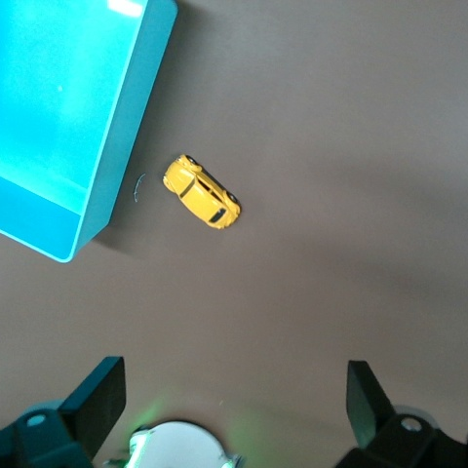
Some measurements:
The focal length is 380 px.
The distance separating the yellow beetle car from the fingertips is 34.0 centimeters.
